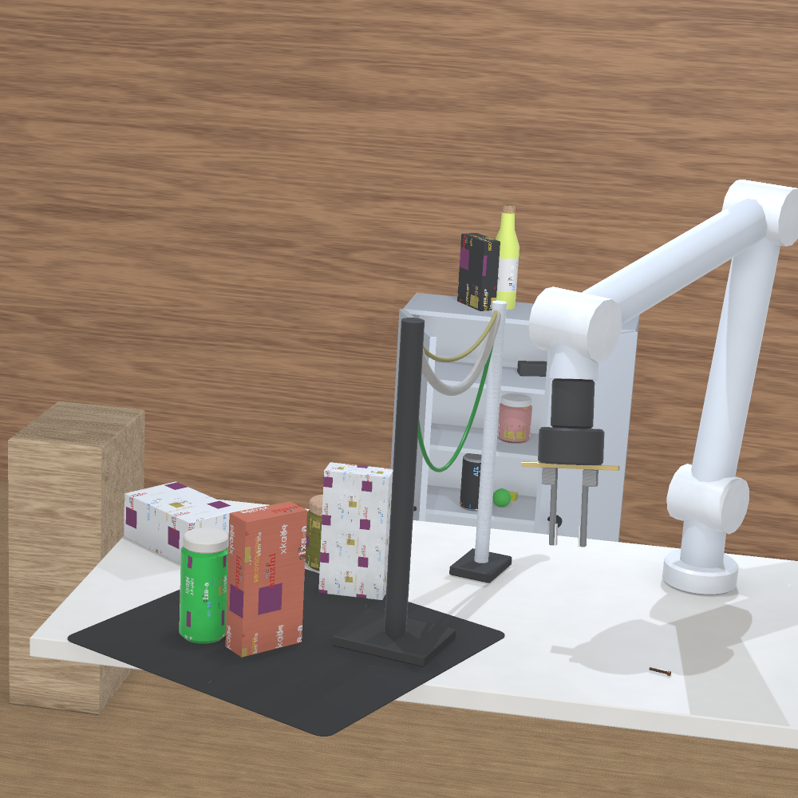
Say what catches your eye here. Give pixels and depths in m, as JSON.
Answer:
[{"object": "jar", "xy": [203, 585], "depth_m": 2.281}]

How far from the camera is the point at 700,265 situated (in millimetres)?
2399

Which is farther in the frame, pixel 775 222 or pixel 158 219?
pixel 158 219

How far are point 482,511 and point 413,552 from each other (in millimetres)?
150

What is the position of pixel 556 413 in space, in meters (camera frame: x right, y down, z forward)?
(0.200, 0.019, 2.281)

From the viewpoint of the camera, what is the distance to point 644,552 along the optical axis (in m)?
2.72

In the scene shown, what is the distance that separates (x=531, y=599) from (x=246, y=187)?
242.9cm

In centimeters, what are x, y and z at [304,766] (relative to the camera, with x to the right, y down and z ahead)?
(-18.6, 72.2, 353.7)

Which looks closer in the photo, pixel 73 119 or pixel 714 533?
pixel 714 533

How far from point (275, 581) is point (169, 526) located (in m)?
0.35

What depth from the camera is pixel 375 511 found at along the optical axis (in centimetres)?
244.9

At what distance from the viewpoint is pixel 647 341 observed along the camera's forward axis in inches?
182.53

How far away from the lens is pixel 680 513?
8.443ft

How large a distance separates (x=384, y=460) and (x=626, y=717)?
267.9 cm

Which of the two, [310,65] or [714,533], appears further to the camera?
[310,65]

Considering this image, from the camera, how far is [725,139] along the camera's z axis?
175.90 inches

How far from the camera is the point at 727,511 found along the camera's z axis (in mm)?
2538

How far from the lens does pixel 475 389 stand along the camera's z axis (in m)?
4.17
